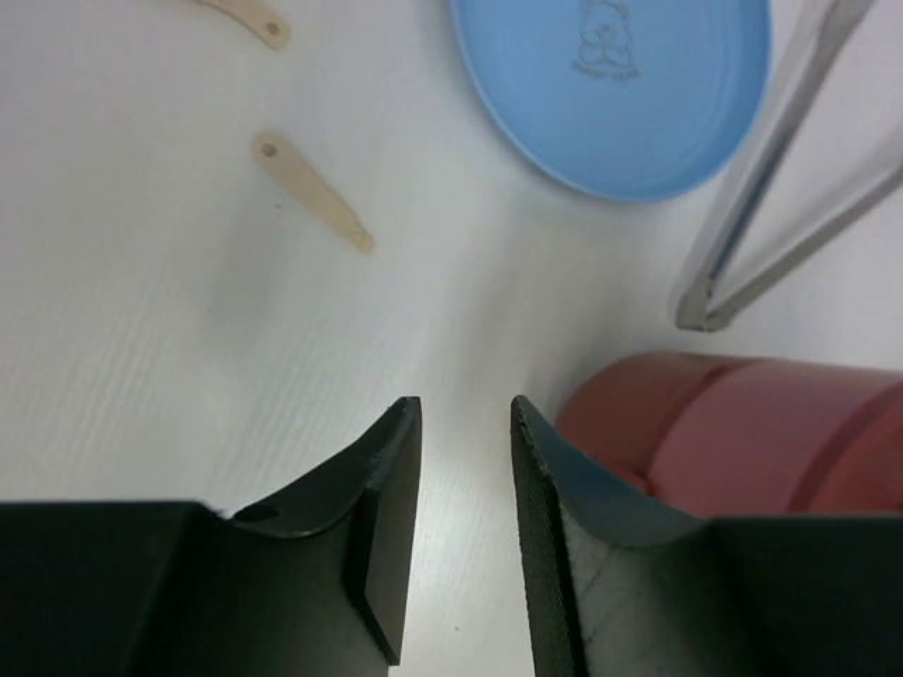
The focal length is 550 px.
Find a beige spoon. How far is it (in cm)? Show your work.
Position in the image: (274, 154)
Edges: (257, 136), (371, 250)
Apparent size = sqrt((371 - 257)^2 + (250 - 136)^2) = 161 px
Real size: about 7.4 cm
Depth = focal length * real size / apparent size = 550 * 7.4 / 161 = 25.3 cm
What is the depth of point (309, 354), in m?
0.271
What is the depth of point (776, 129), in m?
0.357
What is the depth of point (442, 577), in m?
0.298
